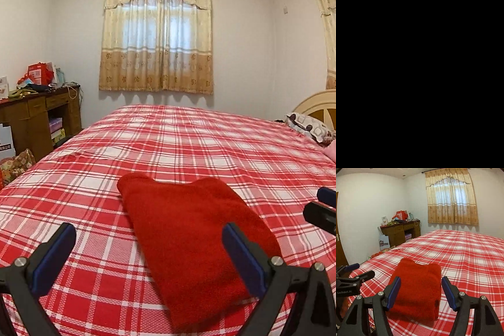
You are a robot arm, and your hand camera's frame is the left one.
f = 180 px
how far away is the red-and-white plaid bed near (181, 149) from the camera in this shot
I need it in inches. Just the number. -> 21.1
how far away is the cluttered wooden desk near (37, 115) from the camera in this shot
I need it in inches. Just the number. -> 45.7
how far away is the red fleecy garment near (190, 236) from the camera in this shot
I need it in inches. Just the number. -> 8.3
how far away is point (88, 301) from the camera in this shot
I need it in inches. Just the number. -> 5.3
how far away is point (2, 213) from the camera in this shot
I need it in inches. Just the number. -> 8.1
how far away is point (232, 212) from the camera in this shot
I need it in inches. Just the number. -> 10.1
